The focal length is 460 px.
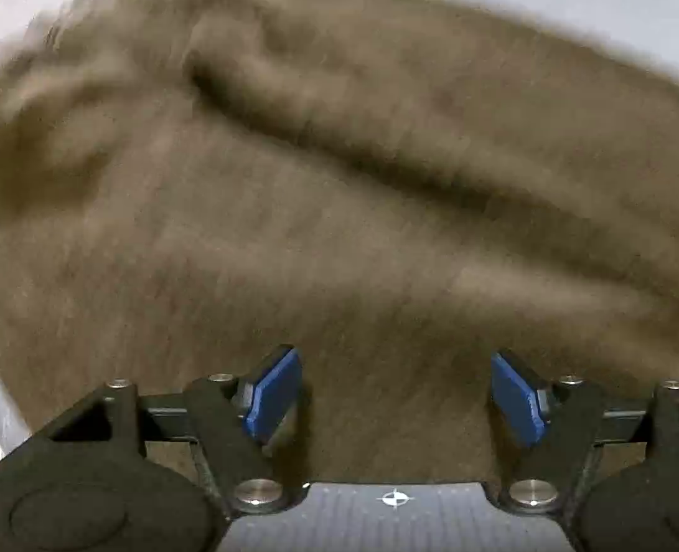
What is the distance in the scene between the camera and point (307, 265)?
216 mm

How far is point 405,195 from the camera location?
0.760ft

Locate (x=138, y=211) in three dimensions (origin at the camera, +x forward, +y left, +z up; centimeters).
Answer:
(24.3, 11.4, 3.4)

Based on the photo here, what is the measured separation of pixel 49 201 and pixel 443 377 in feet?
0.829

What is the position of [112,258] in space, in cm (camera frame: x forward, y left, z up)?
(22.7, 12.1, 0.8)

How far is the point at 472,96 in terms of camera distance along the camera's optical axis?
0.290m

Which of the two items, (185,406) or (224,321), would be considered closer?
(185,406)

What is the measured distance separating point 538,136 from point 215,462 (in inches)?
10.67

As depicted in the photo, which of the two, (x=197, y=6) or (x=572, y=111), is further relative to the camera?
(x=197, y=6)

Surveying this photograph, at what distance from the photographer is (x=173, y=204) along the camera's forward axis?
0.243 m

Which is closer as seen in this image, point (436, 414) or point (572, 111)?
point (436, 414)

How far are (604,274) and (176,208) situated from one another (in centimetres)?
22.6

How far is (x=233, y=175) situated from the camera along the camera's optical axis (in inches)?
9.89

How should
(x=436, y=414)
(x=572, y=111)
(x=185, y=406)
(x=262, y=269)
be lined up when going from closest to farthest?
(x=185, y=406) → (x=436, y=414) → (x=262, y=269) → (x=572, y=111)

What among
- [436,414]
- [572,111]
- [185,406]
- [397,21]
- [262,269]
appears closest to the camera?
[185,406]

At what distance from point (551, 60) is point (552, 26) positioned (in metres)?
0.098

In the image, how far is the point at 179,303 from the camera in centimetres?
21.4

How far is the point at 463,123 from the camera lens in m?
0.273

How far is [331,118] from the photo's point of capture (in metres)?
0.253

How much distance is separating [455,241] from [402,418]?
0.087 meters

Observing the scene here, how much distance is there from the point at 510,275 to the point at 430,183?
0.202 ft

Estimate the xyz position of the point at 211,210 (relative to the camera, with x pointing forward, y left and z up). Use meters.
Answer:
(0.239, 0.068, 0.033)

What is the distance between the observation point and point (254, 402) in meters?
0.097
